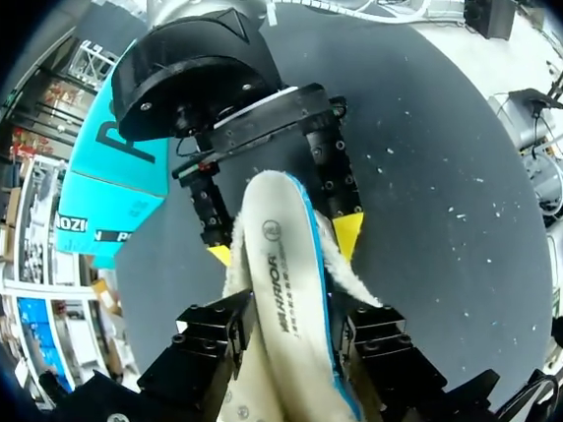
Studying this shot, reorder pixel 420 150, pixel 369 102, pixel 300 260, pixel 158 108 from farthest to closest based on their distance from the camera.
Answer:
pixel 369 102, pixel 420 150, pixel 300 260, pixel 158 108

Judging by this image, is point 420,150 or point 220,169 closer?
point 420,150

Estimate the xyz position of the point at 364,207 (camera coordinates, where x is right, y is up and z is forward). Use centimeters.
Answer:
(6.3, 0.3, 14.9)

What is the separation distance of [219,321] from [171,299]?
0.214 m

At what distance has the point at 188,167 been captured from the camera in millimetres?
147

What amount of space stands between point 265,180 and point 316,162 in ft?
0.104

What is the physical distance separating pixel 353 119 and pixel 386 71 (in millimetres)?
76

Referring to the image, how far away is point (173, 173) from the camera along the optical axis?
0.503ft

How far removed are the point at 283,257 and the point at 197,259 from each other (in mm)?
149

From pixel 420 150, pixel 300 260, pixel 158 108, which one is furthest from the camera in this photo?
pixel 420 150

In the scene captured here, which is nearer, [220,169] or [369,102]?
[369,102]

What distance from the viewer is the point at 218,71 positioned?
2.71 inches

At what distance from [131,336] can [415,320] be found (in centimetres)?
48.5

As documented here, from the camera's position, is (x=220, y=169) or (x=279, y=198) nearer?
(x=279, y=198)

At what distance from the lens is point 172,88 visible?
65 millimetres

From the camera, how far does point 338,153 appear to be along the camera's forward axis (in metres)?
0.110

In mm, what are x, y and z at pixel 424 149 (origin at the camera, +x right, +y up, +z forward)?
(114, 51, 134)

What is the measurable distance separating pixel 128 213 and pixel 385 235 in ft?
1.084

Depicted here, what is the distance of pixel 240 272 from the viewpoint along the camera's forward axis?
0.422 ft

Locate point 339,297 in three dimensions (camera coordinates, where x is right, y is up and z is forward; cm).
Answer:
(2.7, -4.1, 8.9)

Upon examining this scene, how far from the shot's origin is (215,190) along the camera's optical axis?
156mm

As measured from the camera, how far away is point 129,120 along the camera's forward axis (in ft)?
0.224

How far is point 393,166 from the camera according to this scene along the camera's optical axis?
0.472ft
